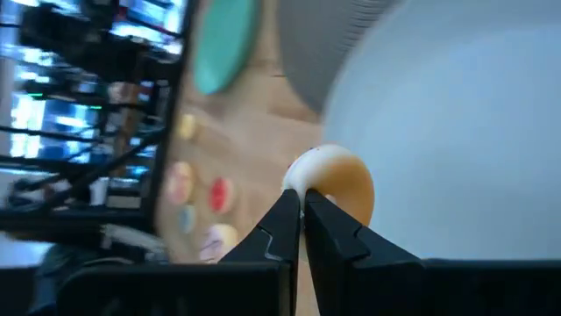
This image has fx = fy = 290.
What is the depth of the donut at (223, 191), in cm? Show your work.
Actual size ≈ 5.1 cm
Edge pixels: (221, 177), (221, 213)
Size in pixels = 213 - 177 = 36 px
Distance = focal length * actual size / size in pixels = 290 * 5.1 / 36 = 41.1 cm
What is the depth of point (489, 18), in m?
0.153
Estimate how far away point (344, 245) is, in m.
0.065
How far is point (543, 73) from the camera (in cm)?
13.6
